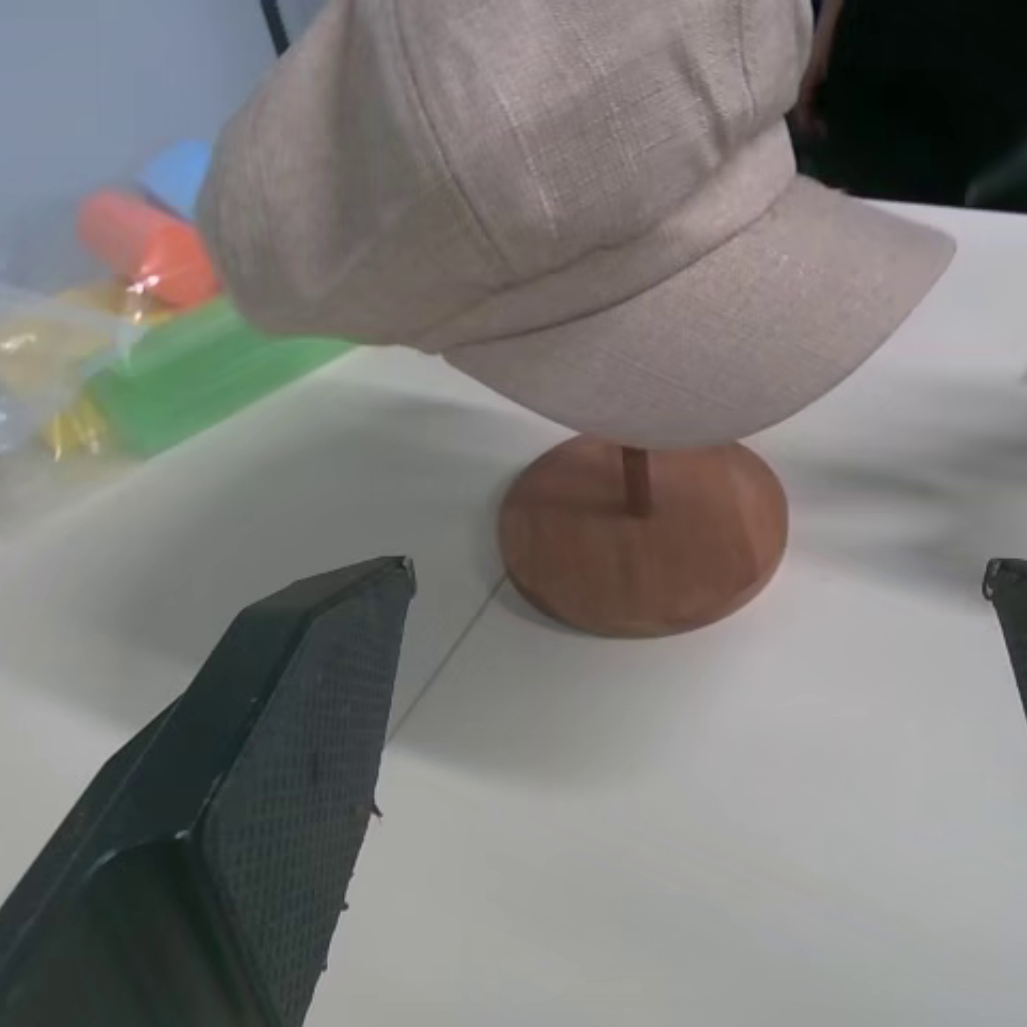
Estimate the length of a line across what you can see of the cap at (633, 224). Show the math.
Physical size ≈ 21.5 cm
Edge pixels: (200, 224), (910, 224)
Size in the image = 910 - 200 = 710 px
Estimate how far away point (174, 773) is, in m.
0.060
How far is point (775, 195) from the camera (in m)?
0.244
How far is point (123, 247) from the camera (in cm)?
52.9
